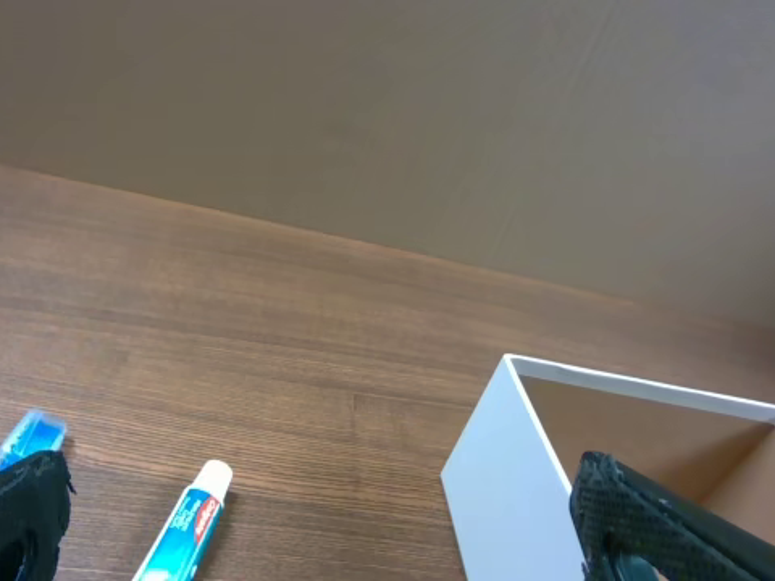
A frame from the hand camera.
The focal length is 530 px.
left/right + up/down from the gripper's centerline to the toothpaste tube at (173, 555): Move 6.6 cm left and 13.6 cm down.
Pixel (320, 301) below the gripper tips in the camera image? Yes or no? No.
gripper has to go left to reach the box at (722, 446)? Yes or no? no
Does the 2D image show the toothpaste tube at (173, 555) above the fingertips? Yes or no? No.
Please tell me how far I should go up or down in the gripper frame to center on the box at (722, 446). Go 15.3 cm down.
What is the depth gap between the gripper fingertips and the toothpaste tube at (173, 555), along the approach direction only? 8.6 cm in the pointing direction.
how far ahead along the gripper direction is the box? 17.4 cm forward.
